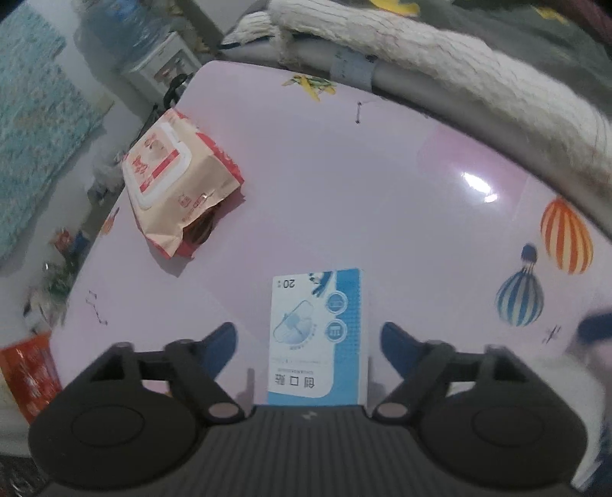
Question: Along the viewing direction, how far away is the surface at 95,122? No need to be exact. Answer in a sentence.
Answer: I'd estimate 97 centimeters.

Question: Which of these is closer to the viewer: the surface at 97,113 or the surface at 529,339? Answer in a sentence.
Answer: The surface at 529,339 is closest.

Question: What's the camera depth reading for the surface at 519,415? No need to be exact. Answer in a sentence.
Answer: I'd estimate 5 centimeters.

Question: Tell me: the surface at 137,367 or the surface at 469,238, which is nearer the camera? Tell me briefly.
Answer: Looks like the surface at 137,367.

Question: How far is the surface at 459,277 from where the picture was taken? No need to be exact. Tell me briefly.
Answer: Around 19 centimeters.

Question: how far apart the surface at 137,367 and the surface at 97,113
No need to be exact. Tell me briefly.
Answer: Around 150 centimeters, point to point.

